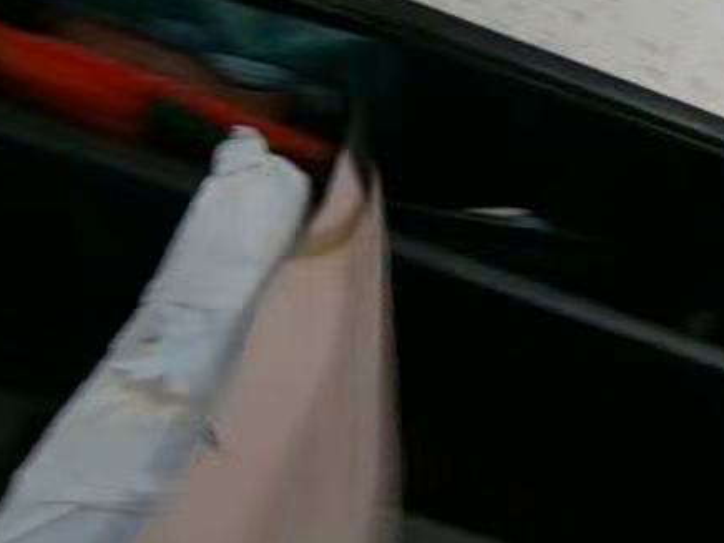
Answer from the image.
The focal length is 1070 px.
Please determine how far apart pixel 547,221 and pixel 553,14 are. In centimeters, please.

12.7 centimeters.

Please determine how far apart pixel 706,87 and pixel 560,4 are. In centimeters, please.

4.8 centimeters.

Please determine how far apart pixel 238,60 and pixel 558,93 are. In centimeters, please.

4.9 centimeters.

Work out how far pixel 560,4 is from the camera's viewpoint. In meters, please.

0.298 meters.

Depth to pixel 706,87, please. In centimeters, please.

29.5 centimeters.

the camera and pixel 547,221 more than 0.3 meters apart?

No.

